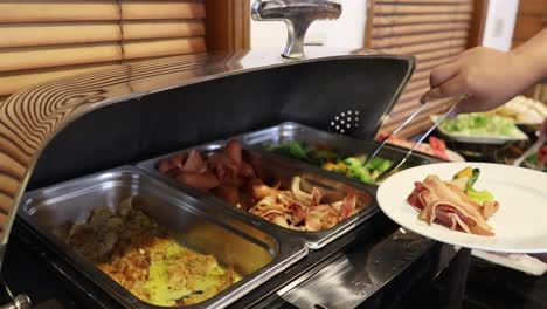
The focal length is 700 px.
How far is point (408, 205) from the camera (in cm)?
80.1
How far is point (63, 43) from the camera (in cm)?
84.4
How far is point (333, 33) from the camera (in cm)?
125.2
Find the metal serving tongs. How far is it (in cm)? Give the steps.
Position in the image: (416, 143)
Edges: (364, 164), (466, 95)
Size in the image = sqrt((466 - 364)^2 + (164 - 95)^2) = 123 px
Real size ≈ 17.2 cm
Depth = focal length * real size / size in the image = 700 * 17.2 / 123 = 97.9 cm
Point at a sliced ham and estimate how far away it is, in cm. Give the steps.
Position in the image: (450, 206)
Edges: (413, 191), (491, 227)
Size in the image = sqrt((491 - 413)^2 + (227 - 191)^2) = 86 px
Real size ≈ 9.5 cm
Depth = focal length * real size / size in the image = 700 * 9.5 / 86 = 77.3 cm
